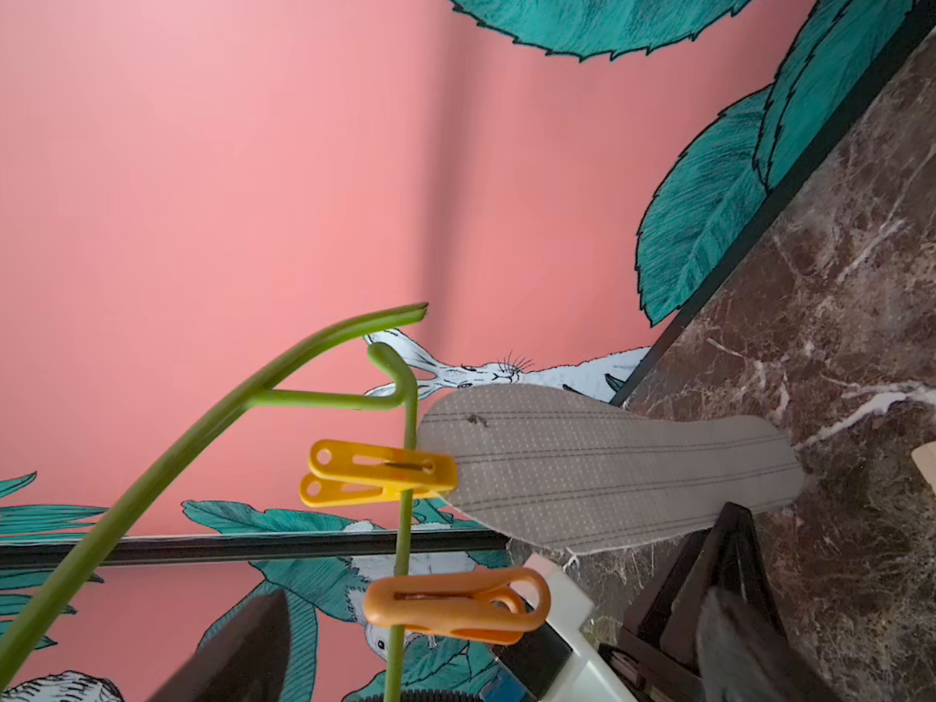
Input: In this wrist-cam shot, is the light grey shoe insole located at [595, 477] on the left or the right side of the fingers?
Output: right
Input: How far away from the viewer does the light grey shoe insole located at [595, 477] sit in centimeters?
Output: 23.6
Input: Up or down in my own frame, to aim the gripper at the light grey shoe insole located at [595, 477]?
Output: down
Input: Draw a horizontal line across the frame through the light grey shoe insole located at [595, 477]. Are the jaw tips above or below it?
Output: below
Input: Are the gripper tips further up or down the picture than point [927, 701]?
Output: up
